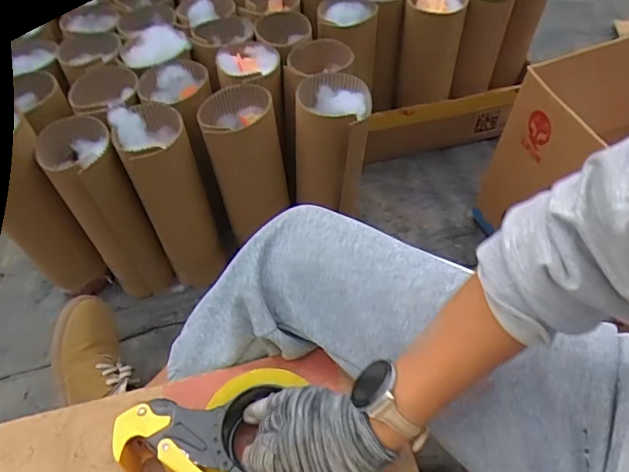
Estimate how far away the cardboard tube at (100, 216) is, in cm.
70.9
